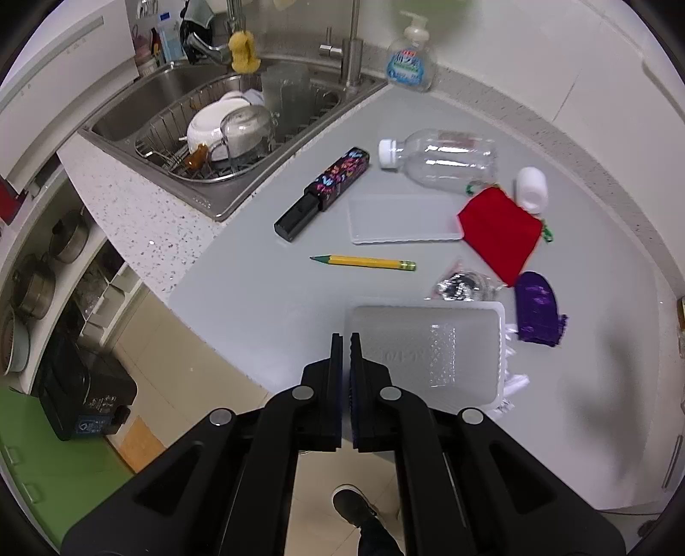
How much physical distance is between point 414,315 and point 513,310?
162 mm

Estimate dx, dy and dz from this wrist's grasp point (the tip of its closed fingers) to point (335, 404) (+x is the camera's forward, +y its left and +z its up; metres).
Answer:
(-0.054, 0.002, -0.006)

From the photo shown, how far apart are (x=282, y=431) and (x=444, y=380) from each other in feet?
0.268

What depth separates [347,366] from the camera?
0.337 feet

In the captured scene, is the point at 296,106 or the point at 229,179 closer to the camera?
the point at 229,179

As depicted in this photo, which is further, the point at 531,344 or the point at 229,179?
the point at 229,179

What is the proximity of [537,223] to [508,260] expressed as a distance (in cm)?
8.0

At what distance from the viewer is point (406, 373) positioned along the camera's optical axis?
113mm

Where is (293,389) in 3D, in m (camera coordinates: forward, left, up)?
(0.079, 0.016, -0.037)

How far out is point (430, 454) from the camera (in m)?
0.051

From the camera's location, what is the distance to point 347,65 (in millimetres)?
333

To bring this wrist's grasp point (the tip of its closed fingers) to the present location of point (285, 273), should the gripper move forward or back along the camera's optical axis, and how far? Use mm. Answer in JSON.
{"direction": "forward", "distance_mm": 81}

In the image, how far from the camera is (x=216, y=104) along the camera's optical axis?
0.367 metres

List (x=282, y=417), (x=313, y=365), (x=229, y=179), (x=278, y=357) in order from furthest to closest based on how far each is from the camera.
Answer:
(x=229, y=179), (x=278, y=357), (x=313, y=365), (x=282, y=417)

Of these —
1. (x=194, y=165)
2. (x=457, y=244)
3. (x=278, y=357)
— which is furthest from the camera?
(x=194, y=165)

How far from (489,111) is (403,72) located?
0.566 feet

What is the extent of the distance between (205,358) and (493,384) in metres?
1.079

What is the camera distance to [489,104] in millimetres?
344

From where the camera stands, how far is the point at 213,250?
21.7cm

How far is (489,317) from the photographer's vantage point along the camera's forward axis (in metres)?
0.111

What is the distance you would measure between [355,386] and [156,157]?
409 mm

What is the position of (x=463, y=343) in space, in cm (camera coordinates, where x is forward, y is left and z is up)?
(11.2, -5.7, -3.1)

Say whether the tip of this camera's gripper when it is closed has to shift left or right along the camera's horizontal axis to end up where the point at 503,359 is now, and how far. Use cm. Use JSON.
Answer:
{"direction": "right", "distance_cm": 7.8}

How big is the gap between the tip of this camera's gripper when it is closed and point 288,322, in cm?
7.6

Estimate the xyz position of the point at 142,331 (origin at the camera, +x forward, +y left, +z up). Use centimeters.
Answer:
(95.1, 93.1, -25.4)

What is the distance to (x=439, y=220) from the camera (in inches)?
9.17

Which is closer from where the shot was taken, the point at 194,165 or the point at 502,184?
the point at 502,184
